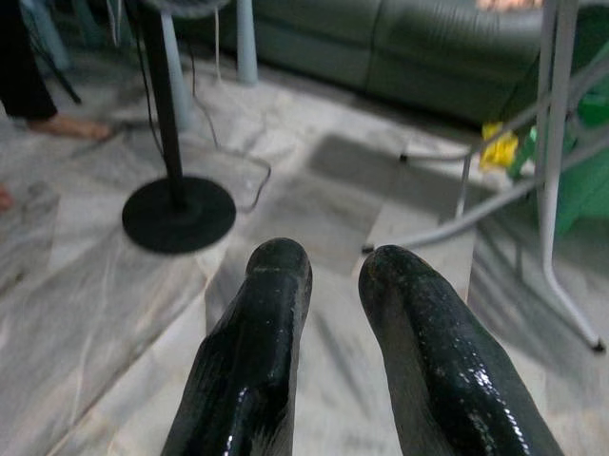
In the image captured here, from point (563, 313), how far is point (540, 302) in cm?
5.6

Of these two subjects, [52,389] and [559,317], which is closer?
[52,389]

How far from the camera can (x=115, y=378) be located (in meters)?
0.72

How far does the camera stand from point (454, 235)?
1.08 meters

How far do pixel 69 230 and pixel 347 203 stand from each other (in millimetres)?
716

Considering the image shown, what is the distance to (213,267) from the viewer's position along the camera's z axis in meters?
0.90

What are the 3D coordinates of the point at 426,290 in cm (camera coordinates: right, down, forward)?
(2.1, 1.2, 7.0)

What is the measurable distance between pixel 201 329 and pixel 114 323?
0.576 feet

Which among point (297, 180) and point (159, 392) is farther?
point (297, 180)

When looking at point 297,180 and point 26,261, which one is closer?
point 26,261

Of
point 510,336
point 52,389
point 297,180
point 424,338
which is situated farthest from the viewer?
point 297,180

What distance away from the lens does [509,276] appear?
39.54 inches

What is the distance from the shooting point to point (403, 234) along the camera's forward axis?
1.06 m

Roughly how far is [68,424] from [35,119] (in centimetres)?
85.1

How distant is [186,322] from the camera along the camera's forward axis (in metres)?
0.81

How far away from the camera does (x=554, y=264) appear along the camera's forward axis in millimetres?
1069

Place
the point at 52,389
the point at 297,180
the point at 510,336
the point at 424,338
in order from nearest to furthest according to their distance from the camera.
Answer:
the point at 424,338
the point at 52,389
the point at 510,336
the point at 297,180

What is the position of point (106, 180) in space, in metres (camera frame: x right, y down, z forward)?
(-0.554, -0.127, 1.048)

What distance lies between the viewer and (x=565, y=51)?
2.004ft

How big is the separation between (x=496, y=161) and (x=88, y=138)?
133.0 cm

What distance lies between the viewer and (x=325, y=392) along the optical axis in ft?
2.44

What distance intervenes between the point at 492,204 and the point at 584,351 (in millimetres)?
408

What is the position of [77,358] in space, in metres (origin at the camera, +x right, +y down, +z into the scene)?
(-0.443, 0.253, 0.733)
